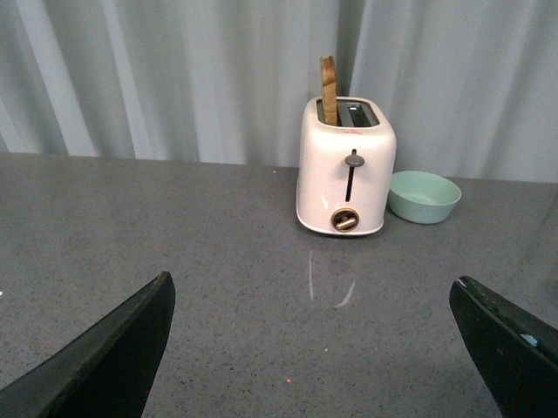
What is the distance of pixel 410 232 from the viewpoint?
0.554m

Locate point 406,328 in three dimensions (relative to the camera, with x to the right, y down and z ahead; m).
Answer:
(0.144, 0.129, 0.389)

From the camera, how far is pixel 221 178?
0.709 m

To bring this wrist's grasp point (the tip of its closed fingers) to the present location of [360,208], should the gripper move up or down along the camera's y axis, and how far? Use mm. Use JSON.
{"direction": "up", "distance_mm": 29}

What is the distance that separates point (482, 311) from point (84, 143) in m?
0.837

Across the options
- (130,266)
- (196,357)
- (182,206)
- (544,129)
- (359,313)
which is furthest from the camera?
(544,129)

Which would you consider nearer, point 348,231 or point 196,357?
point 196,357

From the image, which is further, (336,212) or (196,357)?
(336,212)

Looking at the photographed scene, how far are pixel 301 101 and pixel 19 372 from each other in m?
0.571

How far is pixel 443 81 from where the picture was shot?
0.629 metres

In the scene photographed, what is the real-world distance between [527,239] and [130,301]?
62.5 cm

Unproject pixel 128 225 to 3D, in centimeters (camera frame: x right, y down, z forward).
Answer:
(-24.0, 1.8, 55.4)

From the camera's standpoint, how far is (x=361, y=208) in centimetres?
48.9

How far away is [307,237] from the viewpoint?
0.535 meters

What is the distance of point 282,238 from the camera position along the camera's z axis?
531mm

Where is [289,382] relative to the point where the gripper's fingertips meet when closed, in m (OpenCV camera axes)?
(0.001, 0.140, 0.229)

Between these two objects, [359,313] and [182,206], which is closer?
[359,313]

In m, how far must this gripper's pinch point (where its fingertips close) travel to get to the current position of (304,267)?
0.377

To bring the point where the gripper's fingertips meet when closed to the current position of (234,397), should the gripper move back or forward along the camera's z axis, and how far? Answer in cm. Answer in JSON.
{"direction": "forward", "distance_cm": 21.5}

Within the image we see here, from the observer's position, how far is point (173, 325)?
38.5 centimetres

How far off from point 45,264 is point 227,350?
296 mm

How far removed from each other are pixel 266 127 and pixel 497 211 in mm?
461

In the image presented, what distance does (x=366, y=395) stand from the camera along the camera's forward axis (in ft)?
1.051

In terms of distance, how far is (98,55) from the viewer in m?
0.656

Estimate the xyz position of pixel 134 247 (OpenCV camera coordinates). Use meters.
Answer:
(-0.210, 0.049, 0.505)

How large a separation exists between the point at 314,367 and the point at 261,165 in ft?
1.646

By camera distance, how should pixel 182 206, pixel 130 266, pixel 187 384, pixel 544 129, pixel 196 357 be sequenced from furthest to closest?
pixel 544 129 > pixel 182 206 > pixel 130 266 > pixel 196 357 > pixel 187 384
